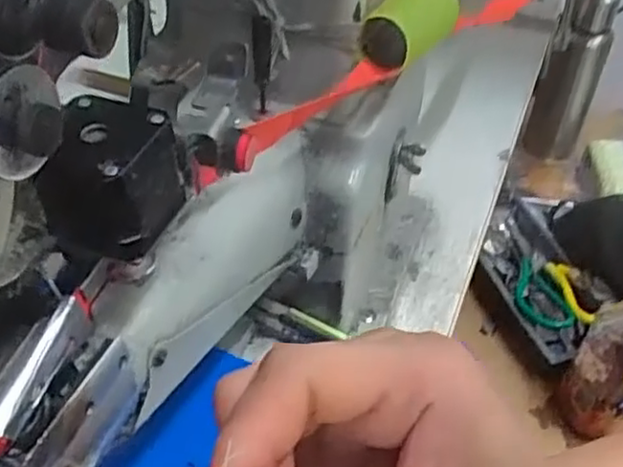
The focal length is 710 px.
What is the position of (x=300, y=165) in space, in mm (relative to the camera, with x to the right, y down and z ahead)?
(-7, -41, 422)

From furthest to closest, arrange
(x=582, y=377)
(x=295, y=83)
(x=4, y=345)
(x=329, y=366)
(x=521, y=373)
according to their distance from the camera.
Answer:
(x=521, y=373) > (x=582, y=377) > (x=295, y=83) > (x=4, y=345) > (x=329, y=366)

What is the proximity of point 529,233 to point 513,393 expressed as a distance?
9.23 inches

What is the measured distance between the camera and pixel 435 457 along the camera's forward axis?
189 millimetres

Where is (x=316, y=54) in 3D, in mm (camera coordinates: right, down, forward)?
(3, -104, 414)

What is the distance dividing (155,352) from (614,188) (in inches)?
33.42

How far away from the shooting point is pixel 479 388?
19.2 cm

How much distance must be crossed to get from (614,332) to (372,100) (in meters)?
0.402

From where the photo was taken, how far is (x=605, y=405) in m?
0.706

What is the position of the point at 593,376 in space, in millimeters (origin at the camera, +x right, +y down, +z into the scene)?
(285, 144, 710)

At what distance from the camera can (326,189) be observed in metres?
0.430

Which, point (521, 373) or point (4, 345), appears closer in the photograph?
point (4, 345)

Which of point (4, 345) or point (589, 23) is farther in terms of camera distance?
point (589, 23)

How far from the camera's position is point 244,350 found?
0.527 meters

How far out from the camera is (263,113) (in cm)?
42.8

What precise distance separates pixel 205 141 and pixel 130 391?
122 millimetres

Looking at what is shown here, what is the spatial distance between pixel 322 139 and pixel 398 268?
7.02 inches

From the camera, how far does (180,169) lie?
0.280 metres

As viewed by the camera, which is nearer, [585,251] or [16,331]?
[16,331]

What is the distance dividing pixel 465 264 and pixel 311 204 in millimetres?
213

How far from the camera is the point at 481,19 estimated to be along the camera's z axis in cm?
53.7

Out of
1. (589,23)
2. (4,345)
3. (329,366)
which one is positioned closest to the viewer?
(329,366)

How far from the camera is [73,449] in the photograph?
283 mm
